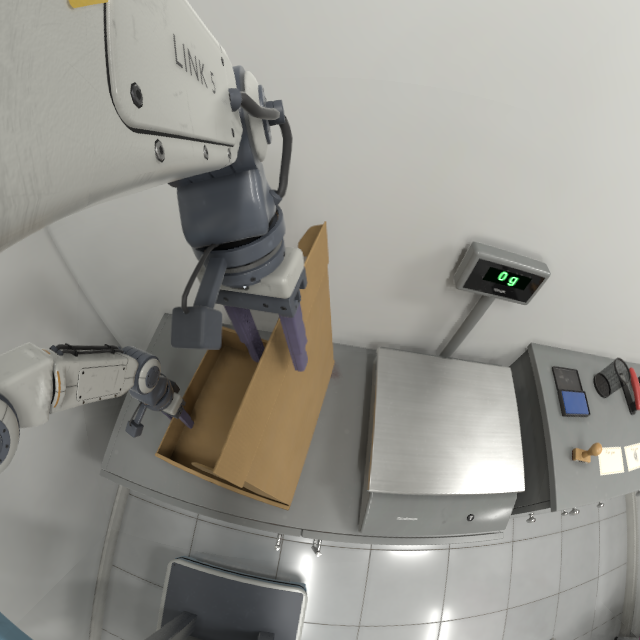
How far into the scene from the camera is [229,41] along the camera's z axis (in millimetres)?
289

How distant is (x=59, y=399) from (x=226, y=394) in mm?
485

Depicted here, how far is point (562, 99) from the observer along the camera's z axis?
264mm

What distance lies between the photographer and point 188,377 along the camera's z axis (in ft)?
2.396

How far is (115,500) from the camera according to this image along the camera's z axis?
40.63 inches

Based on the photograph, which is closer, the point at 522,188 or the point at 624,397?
the point at 522,188

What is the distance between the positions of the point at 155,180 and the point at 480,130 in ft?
1.544

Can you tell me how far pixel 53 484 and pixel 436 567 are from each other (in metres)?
1.636

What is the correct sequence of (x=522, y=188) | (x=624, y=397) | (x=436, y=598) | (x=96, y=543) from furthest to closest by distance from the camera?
1. (x=436, y=598)
2. (x=96, y=543)
3. (x=624, y=397)
4. (x=522, y=188)

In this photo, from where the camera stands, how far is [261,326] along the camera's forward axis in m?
0.823

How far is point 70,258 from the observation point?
27.39 inches

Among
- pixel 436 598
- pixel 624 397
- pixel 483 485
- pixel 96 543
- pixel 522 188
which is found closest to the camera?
pixel 522 188

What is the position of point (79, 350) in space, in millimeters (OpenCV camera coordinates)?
(-312, 40, 315)

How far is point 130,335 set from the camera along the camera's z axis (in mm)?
1004

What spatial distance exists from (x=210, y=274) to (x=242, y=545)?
140.5cm

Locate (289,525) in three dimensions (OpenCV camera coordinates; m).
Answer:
(-0.064, 0.432, 0.549)

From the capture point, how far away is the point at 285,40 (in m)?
0.288

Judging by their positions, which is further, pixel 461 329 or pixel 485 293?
pixel 461 329

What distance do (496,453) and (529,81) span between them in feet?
2.308

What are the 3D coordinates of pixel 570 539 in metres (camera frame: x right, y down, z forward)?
(1.496, 1.311, 1.069)

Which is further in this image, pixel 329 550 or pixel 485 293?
pixel 329 550

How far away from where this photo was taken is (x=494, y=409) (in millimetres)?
633

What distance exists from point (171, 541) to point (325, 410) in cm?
111.0
